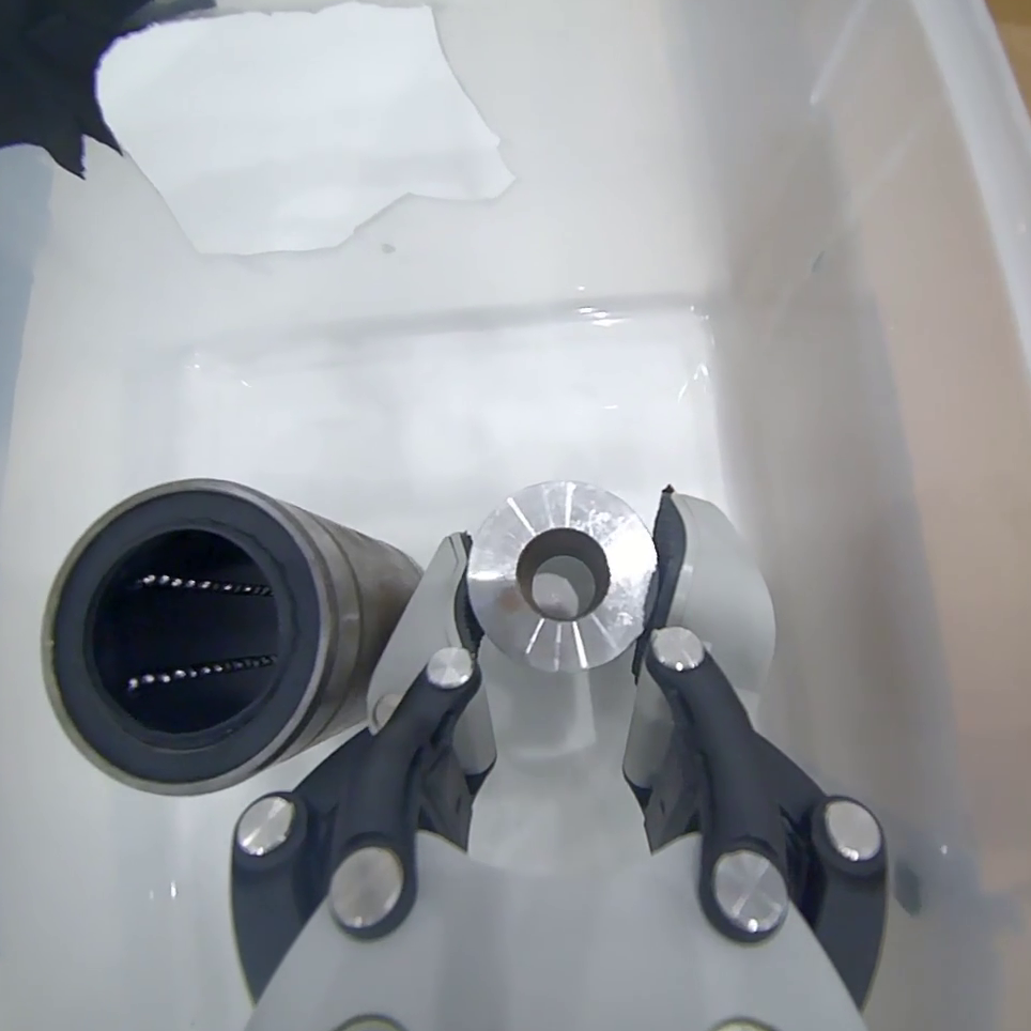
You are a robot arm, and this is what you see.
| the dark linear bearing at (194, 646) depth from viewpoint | 4.0in |
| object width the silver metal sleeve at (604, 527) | 1.4in |
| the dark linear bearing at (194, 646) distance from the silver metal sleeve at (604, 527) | 3.4in |
